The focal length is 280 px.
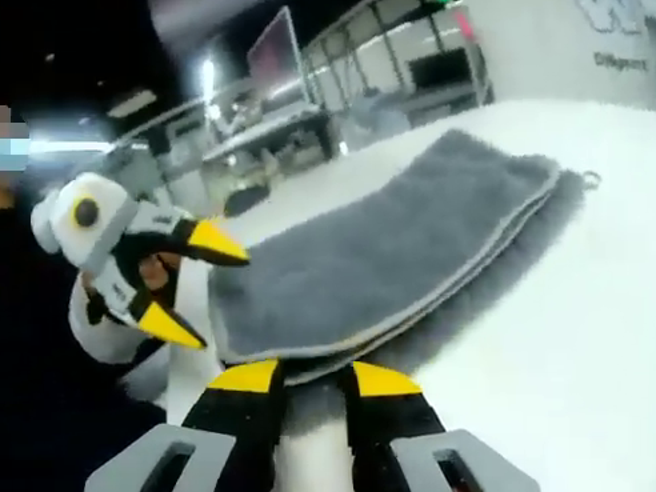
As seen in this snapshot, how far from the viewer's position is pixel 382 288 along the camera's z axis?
0.555ft

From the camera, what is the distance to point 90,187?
152 mm

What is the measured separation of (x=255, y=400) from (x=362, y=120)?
2.522 meters

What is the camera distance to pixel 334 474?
0.093 m

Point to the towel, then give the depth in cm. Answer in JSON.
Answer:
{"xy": [396, 250], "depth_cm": 19.9}

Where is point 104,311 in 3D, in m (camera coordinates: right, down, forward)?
(-0.173, 0.054, 0.166)

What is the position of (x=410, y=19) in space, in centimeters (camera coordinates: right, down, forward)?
(120.1, -308.8, 283.7)

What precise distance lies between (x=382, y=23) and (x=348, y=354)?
460.8cm

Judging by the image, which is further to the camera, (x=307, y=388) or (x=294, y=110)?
(x=294, y=110)

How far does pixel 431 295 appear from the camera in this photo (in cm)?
14.8

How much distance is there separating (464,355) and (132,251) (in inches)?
9.87

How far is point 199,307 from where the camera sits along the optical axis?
25.4 centimetres

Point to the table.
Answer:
(583, 343)

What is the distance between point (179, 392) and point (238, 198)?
393 millimetres

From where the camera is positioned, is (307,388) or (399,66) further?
(399,66)

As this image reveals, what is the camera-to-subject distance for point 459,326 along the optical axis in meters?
0.144

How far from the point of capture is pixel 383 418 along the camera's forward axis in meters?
0.070

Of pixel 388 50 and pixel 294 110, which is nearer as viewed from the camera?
pixel 294 110

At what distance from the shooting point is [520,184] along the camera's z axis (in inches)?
7.63
